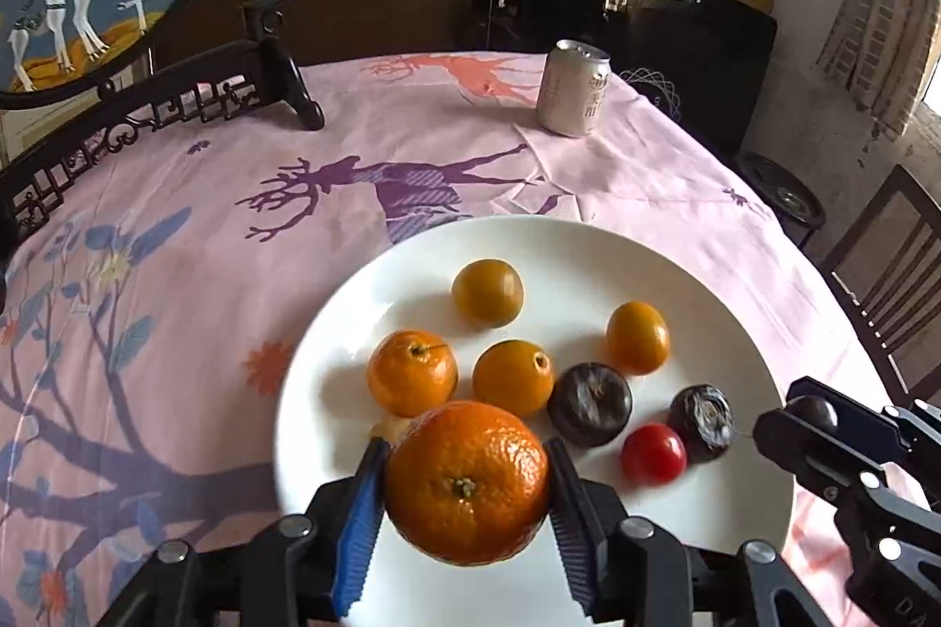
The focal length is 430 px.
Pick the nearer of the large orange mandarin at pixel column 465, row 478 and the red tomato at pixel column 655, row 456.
Measured from the camera, the closer of the large orange mandarin at pixel column 465, row 478 and the red tomato at pixel column 655, row 456 is the large orange mandarin.
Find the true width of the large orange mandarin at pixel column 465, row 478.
The physical width of the large orange mandarin at pixel column 465, row 478 comes out to 1.6 inches.
